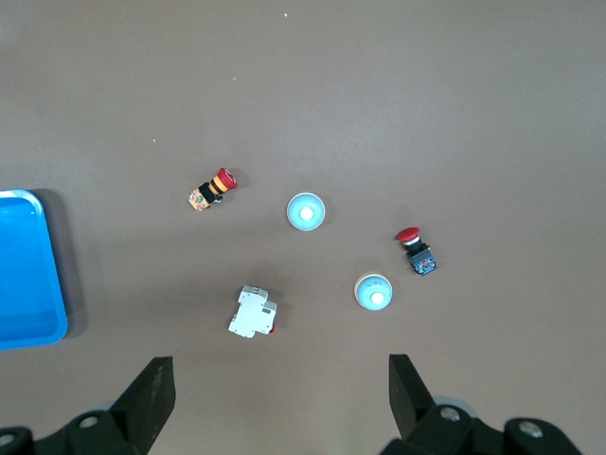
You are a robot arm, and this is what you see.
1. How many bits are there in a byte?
Eight bits
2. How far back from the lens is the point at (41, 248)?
The estimated depth of the point at (41, 248) from the camera is 622 mm.
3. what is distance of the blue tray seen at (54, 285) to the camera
Looking through the camera, the blue tray seen at (54, 285) is about 599 mm away.
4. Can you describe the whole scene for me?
Several small objects are spread out on a plain gray surface, including two light blue domed discs, a white device and two little parts with red caps. Part of a bright blue tray is visible at the left edge. Two black gripper fingers reach in from the bottom of the view.
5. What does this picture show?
A robot's black gripper fingers are over a gray surface with a blue tray, two light blue round objects, a white block-like part and two small red-topped parts.
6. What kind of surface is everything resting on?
Everything rests on a smooth, plain gray surface.
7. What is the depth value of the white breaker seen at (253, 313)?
From the viewpoint of this photo, the white breaker seen at (253, 313) is 610 mm away.
